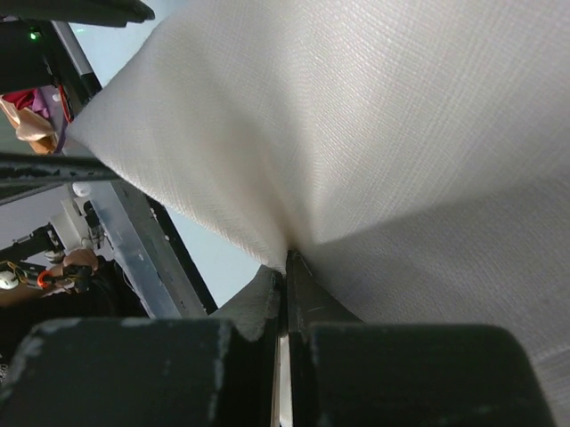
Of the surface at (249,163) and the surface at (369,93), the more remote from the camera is the surface at (249,163).
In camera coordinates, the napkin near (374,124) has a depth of 8.9 centimeters.
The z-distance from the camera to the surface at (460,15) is 6.4 centimeters.
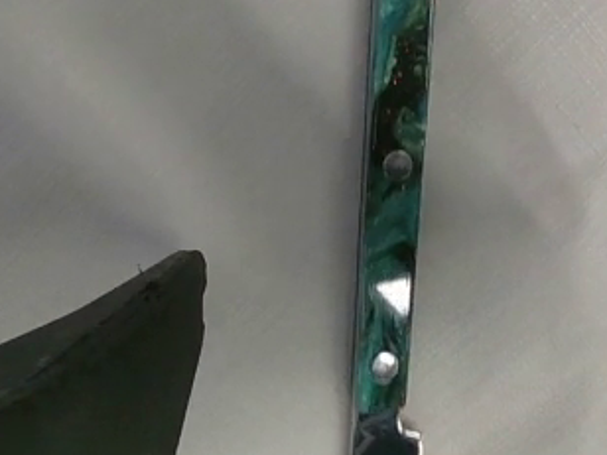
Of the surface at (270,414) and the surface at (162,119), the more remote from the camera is the surface at (270,414).
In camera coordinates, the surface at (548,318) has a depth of 17.7 centimeters.
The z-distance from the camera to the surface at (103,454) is 10.8 centimeters.
